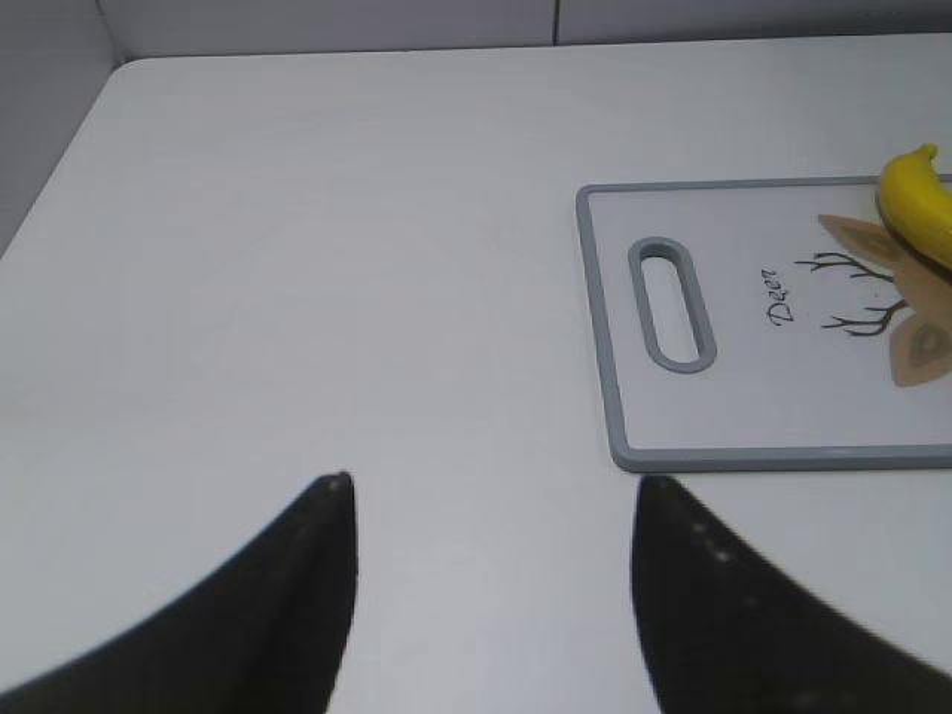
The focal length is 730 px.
Q1. How much further along its pointing direction must the tool tip go to reach the level of the banana at (922,201)? [mm]
A1. ~355 mm

Q2. Looking at the gripper, is the banana at (922,201) off to its left or its right?
A2. right

